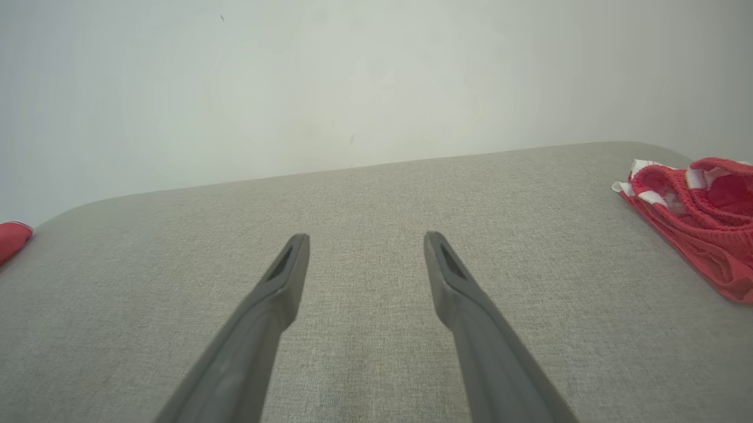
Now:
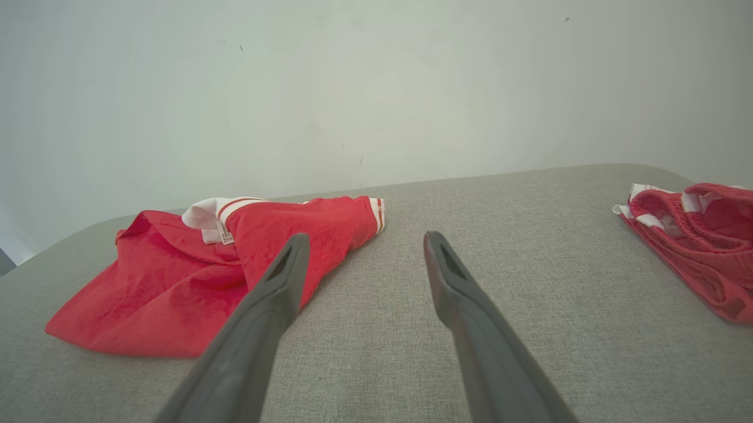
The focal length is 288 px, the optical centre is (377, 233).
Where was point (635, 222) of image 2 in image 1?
[636, 199]
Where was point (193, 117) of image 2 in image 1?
[173, 93]
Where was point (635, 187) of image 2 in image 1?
[637, 163]
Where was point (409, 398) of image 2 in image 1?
[396, 386]
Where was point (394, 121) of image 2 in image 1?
[385, 96]
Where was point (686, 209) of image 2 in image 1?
[691, 185]
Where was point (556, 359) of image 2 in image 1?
[553, 343]
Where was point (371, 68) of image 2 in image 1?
[361, 39]
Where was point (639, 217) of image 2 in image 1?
[641, 194]
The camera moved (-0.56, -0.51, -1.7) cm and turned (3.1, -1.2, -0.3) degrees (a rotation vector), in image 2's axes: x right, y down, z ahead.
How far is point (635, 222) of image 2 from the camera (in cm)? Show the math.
Match in image 1: (636, 199)
Lens distortion: too large to triangulate
Depth ≈ 27.3 cm
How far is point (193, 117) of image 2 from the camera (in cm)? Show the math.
Match in image 1: (173, 93)
Lens distortion: small
Corrected for the turn = (173, 93) rotated by (-3.1, 1.2, 0.3) degrees = (187, 113)
Disparity in x = 187 - 193 = -6 px, too small to triangulate
Depth ≈ 62.4 cm
